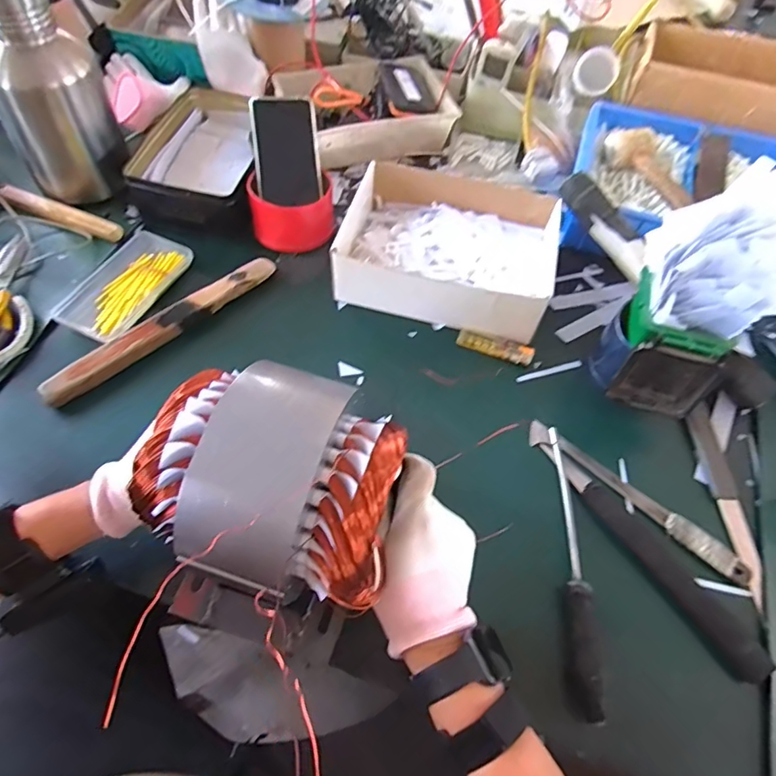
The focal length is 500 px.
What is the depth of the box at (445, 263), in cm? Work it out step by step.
Edges: (337, 230), (555, 278)
Real span ≈ 27.0 cm
Span in pixels = √((555 - 337)² + (278 - 230)²) = 223 px
Depth = focal length × real span / span in pixels = 500 × 27.0 / 223 = 60.5 cm
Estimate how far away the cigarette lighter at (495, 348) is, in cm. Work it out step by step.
Edges: (456, 338), (533, 358)
Real span ≈ 9.0 cm
Span in pixels = √((533 - 456)² + (358 - 338)²) = 80 px
Depth = focal length × real span / span in pixels = 500 × 9.0 / 80 = 56.2 cm
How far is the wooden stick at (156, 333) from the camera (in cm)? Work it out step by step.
Edges: (43, 400), (273, 261)
Real span ≈ 29.5 cm
Span in pixels = √((273 - 43)² + (400 - 261)²) = 269 px
Depth = focal length × real span / span in pixels = 500 × 29.5 / 269 = 54.8 cm
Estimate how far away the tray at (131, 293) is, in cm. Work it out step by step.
Edges: (76, 332), (174, 242)
Real span ≈ 15.4 cm
Span in pixels = √((174 - 76)² + (332 - 242)²) = 133 px
Depth = focal length × real span / span in pixels = 500 × 15.4 / 133 = 57.9 cm
